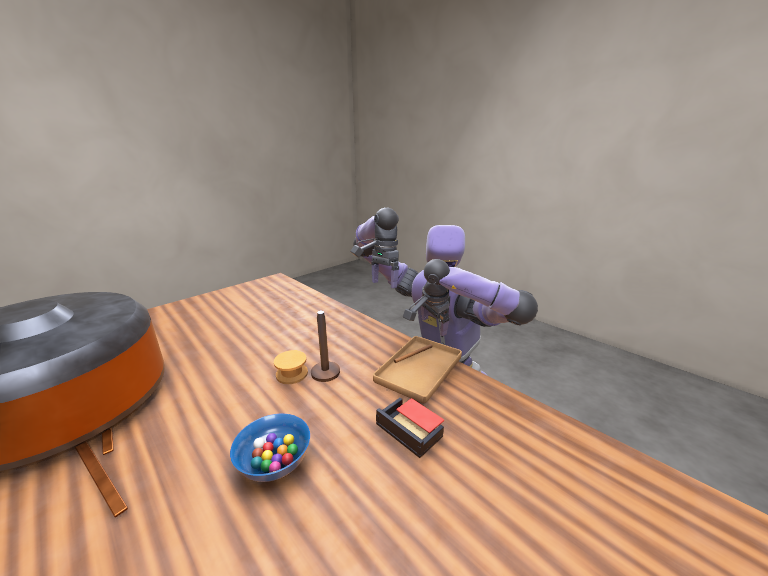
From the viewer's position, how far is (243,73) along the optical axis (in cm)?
288.0

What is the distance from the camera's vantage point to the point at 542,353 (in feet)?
7.99

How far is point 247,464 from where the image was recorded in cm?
66.1

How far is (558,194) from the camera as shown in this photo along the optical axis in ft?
8.19

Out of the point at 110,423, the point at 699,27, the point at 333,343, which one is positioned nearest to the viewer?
the point at 110,423

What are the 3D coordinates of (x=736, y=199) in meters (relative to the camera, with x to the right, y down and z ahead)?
(1.929, -0.484, 1.862)

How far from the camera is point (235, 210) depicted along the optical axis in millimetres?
3149

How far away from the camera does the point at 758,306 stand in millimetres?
1916

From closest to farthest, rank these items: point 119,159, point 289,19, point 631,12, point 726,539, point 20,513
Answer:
point 726,539 < point 20,513 < point 631,12 < point 119,159 < point 289,19

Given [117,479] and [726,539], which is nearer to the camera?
[726,539]

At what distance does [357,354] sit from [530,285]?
224.4 cm

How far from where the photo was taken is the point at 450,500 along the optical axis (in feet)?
2.00

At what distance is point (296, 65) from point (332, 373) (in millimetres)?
3290

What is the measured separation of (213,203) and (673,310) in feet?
11.74

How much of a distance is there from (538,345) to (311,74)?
3198 millimetres

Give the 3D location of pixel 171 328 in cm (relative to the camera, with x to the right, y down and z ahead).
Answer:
(-73.4, 14.0, 117.5)

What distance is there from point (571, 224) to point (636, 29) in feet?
3.79

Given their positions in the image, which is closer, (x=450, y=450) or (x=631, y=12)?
(x=450, y=450)

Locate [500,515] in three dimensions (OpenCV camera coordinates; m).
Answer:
(0.200, 0.390, 0.584)

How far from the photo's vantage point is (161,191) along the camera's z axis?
2.71 m

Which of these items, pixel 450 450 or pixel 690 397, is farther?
pixel 690 397

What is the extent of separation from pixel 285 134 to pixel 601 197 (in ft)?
9.03

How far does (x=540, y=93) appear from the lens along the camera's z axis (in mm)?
2397
